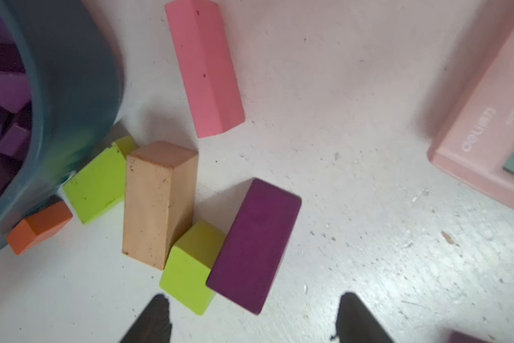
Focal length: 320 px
Would a robot that believes the bare-wood block at 162,165 is further right than the purple brick at 250,255 in this view be mistaken?
yes

To blur out the bare-wood block at 162,165 for privacy, which half of the image should I blur, right or left?
left

